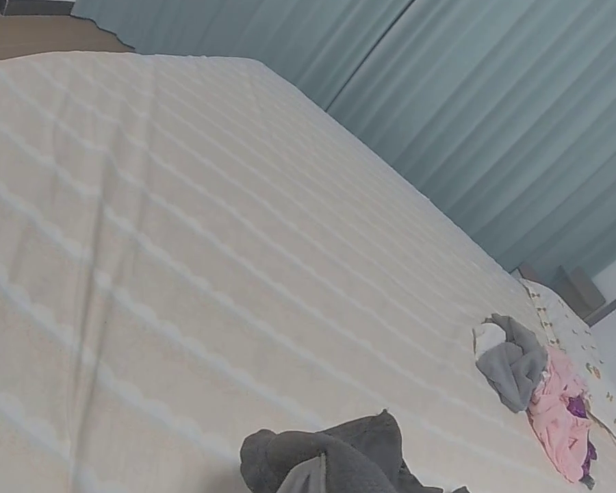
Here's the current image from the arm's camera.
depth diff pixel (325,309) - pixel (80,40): -1.04 m
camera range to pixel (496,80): 1.40 m
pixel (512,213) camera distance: 1.63 m
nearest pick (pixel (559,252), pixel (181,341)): Pixel (181,341)
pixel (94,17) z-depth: 1.72 m
